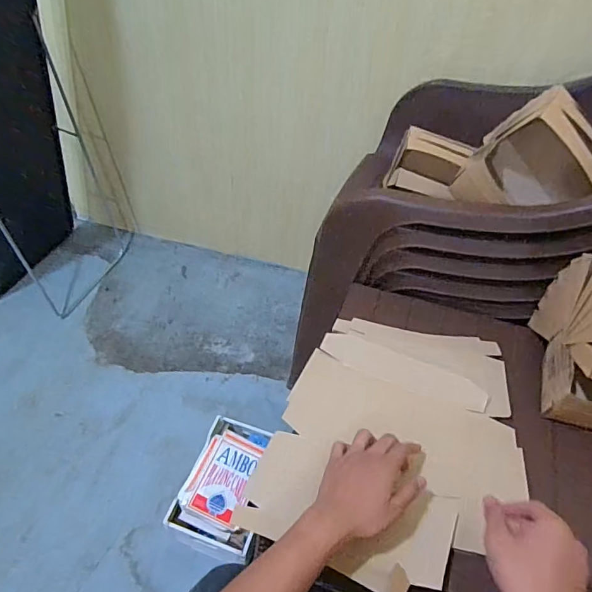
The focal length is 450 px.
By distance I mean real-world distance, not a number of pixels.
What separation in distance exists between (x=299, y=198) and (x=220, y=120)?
376 mm

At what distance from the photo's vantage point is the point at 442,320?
2.571 feet

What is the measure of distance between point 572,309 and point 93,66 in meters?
1.539

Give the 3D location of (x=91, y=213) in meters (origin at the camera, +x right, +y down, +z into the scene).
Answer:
(-0.830, -0.324, 1.840)

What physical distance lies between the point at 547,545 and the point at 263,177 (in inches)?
58.64

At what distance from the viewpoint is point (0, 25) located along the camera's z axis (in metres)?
1.342

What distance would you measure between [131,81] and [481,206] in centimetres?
131.9

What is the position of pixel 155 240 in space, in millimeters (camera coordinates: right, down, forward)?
(-585, -222, 1882)

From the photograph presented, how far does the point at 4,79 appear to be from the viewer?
140.2 centimetres

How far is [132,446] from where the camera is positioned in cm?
124.0

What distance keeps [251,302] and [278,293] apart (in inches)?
4.23

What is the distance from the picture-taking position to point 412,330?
2.472ft

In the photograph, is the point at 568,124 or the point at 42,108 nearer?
the point at 568,124

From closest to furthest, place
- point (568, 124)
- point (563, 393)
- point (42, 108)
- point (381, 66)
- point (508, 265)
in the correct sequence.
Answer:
point (563, 393), point (568, 124), point (508, 265), point (381, 66), point (42, 108)

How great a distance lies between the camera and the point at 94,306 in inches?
62.44

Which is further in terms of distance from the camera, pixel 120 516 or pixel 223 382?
pixel 223 382

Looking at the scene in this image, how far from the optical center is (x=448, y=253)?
0.801 metres

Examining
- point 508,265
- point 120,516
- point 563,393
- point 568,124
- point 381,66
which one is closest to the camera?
point 563,393

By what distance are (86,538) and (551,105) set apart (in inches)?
50.36

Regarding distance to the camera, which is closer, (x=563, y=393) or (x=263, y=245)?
(x=563, y=393)

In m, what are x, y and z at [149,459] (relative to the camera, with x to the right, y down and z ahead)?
(-0.414, 0.464, 1.211)

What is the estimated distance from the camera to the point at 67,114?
152.2 centimetres

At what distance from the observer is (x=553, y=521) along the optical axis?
0.426 metres
